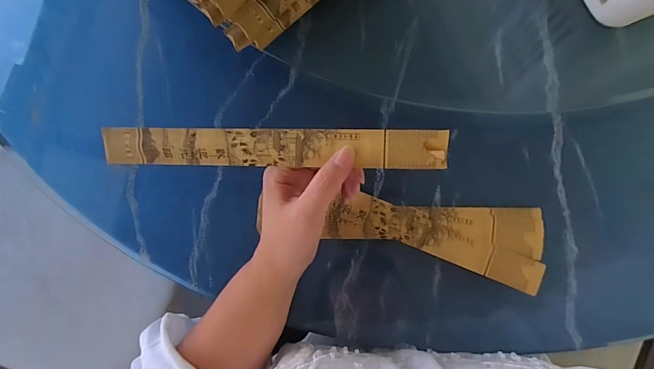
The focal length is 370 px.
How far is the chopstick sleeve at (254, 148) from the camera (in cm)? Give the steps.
Edge pixels: (104, 148), (448, 148)
Actual size ≈ 25.6 cm
Size in pixels = 448 − 104 = 344 px
Depth = focal length × actual size / size in pixels = 370 × 25.6 / 344 = 27.5 cm
